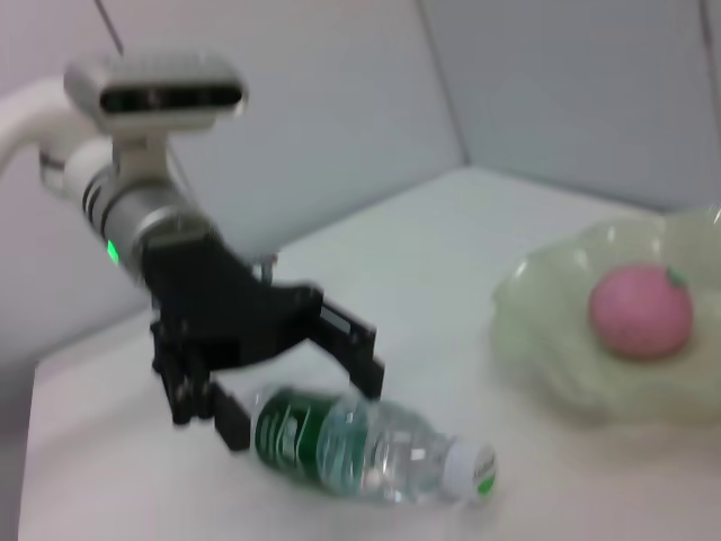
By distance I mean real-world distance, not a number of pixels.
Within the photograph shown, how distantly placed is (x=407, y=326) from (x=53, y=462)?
317 mm

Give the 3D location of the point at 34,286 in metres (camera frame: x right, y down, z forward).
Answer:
(-0.375, 0.017, 0.775)

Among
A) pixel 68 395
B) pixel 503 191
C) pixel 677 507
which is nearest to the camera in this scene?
pixel 677 507

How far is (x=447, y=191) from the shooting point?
0.857 meters

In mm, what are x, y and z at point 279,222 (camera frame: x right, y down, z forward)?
(-113, -64, 875)

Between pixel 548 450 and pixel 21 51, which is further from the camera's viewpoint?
pixel 21 51

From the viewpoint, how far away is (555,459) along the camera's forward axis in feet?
1.314

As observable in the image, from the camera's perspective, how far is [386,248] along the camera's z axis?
0.756 meters

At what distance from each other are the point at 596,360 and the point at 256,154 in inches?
20.36

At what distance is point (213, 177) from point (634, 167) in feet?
1.559

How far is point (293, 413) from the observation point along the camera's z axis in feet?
1.386

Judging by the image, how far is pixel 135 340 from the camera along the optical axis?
747 mm

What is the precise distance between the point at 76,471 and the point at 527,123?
0.559 meters

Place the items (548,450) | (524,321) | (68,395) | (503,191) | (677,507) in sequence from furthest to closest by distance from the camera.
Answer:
(503,191) → (68,395) → (524,321) → (548,450) → (677,507)

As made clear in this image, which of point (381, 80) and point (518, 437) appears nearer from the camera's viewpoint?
point (518, 437)

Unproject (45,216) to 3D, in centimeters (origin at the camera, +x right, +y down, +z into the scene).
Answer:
(-35.4, -6.1, 75.8)

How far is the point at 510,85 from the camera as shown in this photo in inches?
29.44

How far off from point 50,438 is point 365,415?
0.356m

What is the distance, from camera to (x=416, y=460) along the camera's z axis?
38.1 centimetres

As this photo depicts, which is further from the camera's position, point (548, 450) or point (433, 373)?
point (433, 373)

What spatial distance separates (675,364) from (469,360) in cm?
14.3

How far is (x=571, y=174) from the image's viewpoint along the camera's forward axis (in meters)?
0.725

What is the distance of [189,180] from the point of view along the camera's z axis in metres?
0.821
